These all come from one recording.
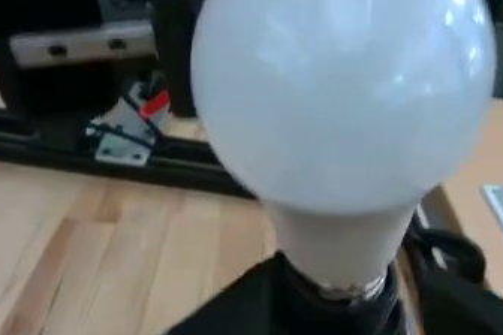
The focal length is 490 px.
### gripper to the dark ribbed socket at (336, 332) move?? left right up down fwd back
0.5 centimetres left; 1.6 centimetres down; 0.6 centimetres forward

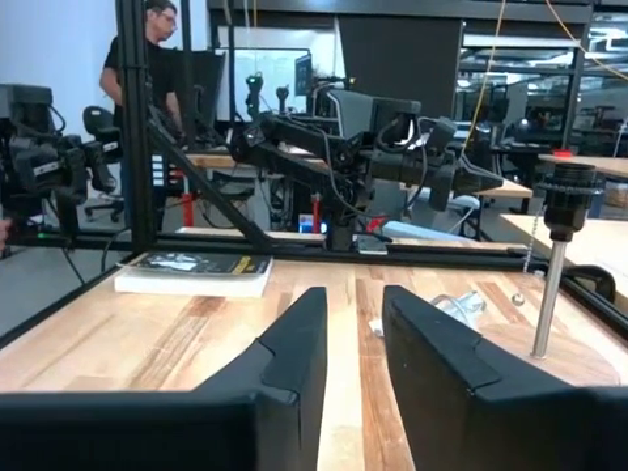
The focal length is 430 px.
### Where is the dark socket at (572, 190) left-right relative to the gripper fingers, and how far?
19.8 centimetres right

